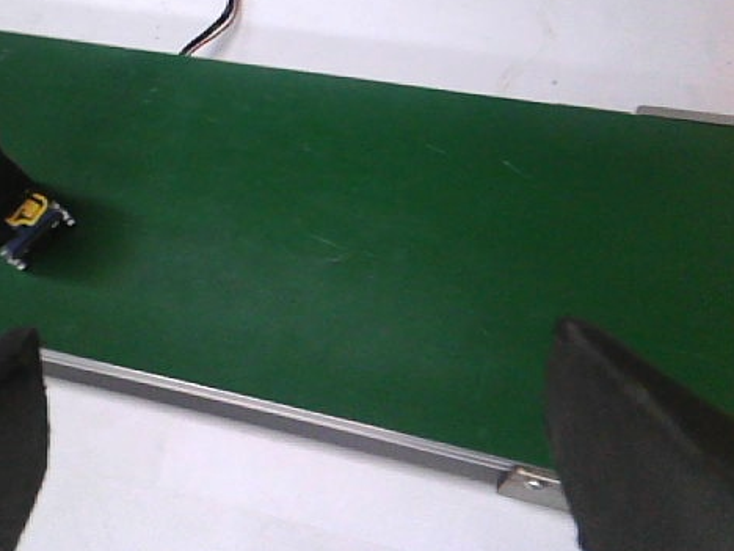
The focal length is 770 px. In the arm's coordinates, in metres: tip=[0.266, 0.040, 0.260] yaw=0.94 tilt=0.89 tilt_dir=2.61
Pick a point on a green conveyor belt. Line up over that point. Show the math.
Green conveyor belt: at (348, 248)
Going straight down, the gripper lands at: (388, 538)
Error right in the image ≈ -0.005 m
Error up in the image ≈ 0.099 m
Image right, in the arm's axes = (cos(yaw), sin(yaw)) = (cos(0.94), sin(0.94)) = (0.590, 0.808)
Image up, in the arm's axes = (-sin(yaw), cos(yaw)) = (-0.808, 0.590)
Move = error right * image right + error up * image up = -0.005 * (0.590, 0.808) + 0.099 * (-0.808, 0.590) = (-0.083, 0.054) m
Goal = tip + move = (0.266, 0.040) + (-0.083, 0.054) = (0.183, 0.094) m
Length of the move = sqrt((-0.083)^2 + 0.054^2) = 0.099 m
Lined up to begin with (within 0.02 m)? 0.099 >= 0.02, so no
